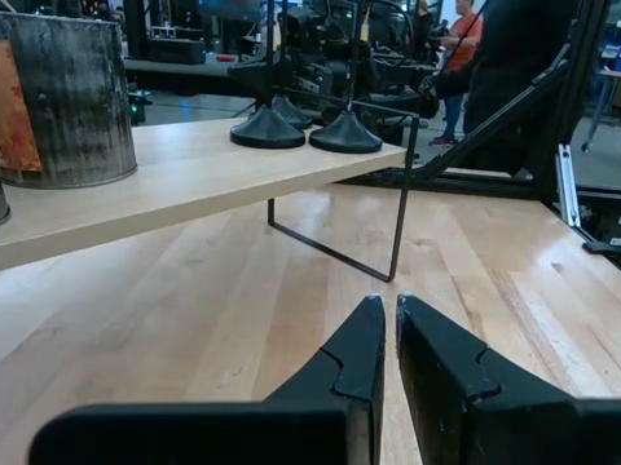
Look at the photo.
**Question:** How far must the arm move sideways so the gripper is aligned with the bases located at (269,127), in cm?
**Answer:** Left 8.0 centimetres.

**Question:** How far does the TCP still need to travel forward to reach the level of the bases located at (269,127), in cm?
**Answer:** ~28.2 centimetres.

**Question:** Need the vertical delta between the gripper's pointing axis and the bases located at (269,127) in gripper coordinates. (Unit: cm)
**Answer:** Up 2.1 centimetres.

